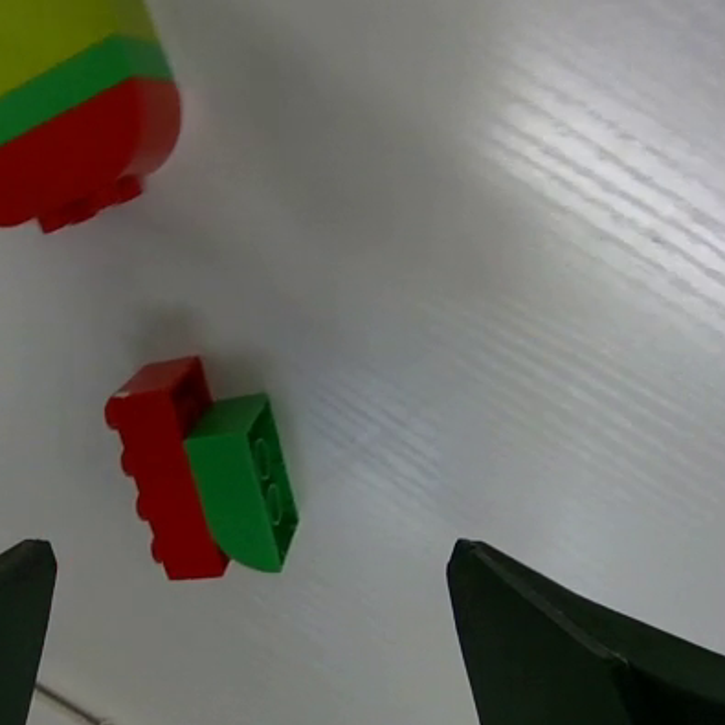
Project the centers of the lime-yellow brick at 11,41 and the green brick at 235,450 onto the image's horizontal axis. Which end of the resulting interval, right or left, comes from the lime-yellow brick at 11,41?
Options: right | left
left
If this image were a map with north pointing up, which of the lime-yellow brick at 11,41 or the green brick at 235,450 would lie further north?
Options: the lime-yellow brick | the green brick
the lime-yellow brick
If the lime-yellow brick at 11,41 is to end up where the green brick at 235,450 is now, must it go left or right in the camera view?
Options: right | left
right
